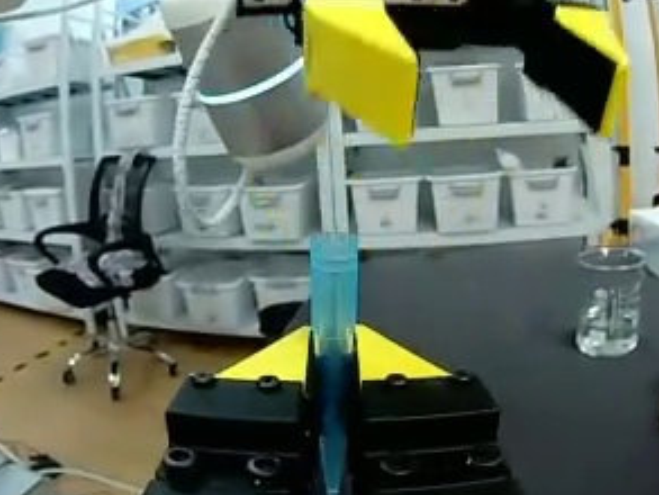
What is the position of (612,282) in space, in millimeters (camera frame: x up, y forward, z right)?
(-37, 330, 223)

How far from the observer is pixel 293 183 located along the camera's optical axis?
6.461 feet

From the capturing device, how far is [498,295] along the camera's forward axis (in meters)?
0.538

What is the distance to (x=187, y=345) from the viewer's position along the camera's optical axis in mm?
2218

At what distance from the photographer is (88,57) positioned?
7.220 feet

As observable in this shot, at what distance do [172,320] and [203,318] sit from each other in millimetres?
204

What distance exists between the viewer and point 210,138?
78.07 inches

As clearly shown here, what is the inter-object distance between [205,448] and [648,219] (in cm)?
61.4

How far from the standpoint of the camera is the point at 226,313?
2.108m

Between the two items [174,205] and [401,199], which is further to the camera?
[174,205]

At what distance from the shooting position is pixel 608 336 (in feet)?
1.123

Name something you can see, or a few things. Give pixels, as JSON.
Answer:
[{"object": "glass beaker", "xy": [612, 300]}]

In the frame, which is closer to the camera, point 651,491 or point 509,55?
point 651,491

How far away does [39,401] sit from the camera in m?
1.618

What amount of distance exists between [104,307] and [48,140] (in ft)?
3.111

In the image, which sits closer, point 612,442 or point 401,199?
point 612,442

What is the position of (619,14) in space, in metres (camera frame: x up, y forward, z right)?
(0.831, 1.397, 1.117)

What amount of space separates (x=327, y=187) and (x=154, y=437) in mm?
1168
